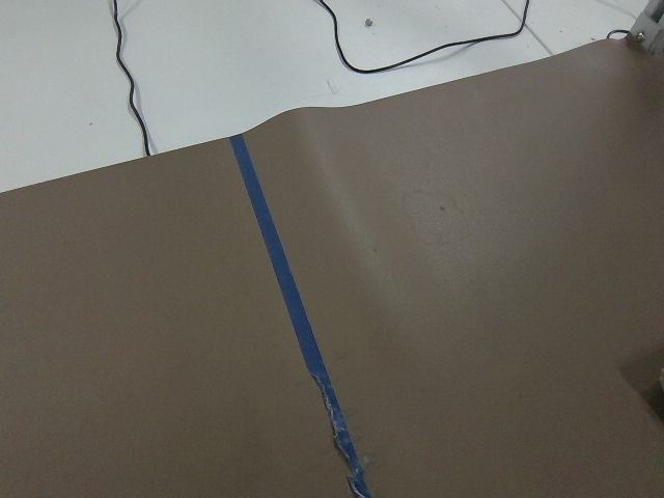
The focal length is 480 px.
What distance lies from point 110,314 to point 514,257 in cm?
26.2

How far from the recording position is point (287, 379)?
279 mm

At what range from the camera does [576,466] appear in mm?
256

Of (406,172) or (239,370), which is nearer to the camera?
(239,370)

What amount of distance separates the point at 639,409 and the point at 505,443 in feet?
0.266

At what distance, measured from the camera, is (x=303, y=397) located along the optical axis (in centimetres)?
27.4

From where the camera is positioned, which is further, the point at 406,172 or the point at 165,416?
the point at 406,172

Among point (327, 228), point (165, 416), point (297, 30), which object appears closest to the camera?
point (165, 416)

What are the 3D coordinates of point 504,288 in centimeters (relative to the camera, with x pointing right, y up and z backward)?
(11.1, -2.4, -31.0)

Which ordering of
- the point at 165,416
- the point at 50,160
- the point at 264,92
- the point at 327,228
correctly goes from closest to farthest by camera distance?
the point at 165,416 < the point at 327,228 < the point at 50,160 < the point at 264,92

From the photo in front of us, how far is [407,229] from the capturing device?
1.092 ft

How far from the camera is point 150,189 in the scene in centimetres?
34.8

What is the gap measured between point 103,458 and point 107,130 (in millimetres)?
373

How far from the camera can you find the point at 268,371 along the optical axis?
0.924 ft

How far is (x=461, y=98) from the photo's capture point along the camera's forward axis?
15.73 inches

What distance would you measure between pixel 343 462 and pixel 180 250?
170mm

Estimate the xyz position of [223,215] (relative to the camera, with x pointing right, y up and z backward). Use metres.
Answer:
(-0.076, 0.026, -0.337)

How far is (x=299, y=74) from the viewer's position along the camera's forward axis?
0.569 metres

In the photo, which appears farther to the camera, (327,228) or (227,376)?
(327,228)

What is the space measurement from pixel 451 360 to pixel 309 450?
0.097 meters

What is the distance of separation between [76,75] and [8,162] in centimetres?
13.8

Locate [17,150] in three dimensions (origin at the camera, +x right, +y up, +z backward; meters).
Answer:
(-0.327, 0.105, -0.499)

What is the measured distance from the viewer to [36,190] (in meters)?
0.346
